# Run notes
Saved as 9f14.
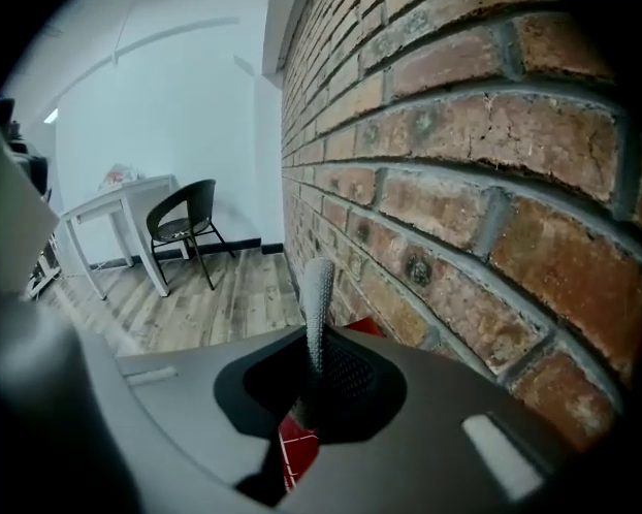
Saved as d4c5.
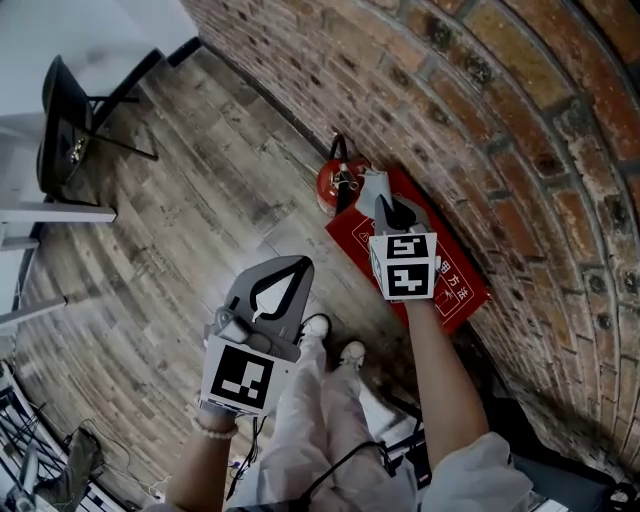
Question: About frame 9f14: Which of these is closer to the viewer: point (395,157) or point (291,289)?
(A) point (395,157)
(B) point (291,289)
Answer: A

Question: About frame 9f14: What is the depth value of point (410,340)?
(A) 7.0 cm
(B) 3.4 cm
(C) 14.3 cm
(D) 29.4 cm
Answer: C

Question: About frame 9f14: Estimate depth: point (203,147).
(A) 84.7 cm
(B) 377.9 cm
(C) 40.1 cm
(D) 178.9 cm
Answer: A

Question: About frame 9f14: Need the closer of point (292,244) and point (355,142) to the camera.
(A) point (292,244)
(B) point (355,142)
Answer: B

